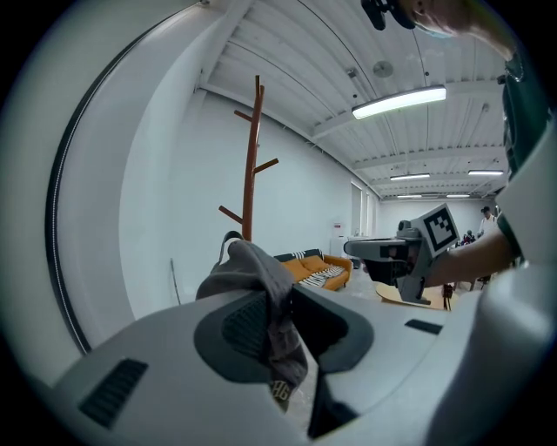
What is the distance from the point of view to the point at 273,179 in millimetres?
1747

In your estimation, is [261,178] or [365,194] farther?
[365,194]

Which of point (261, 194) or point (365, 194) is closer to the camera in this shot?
point (261, 194)

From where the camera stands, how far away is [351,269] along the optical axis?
2.054 m

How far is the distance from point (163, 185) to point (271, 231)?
1347 millimetres

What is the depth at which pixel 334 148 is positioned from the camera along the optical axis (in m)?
2.499

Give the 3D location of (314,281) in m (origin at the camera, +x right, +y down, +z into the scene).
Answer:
(0.447, 0.749, 1.576)

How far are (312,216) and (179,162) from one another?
2030 mm

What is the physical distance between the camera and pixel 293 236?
2031 millimetres

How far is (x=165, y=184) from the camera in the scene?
3.136ft

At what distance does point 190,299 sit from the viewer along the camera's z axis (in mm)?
1140

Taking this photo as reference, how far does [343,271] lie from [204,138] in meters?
2.615

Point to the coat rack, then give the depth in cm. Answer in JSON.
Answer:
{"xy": [252, 156], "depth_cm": 41.1}

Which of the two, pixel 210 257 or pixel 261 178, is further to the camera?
pixel 261 178

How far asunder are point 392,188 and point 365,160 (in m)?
2.360

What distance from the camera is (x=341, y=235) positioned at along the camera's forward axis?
2.696 m

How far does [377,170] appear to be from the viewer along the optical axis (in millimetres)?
3119

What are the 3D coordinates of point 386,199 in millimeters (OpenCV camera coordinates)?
(4267, -981, 4340)
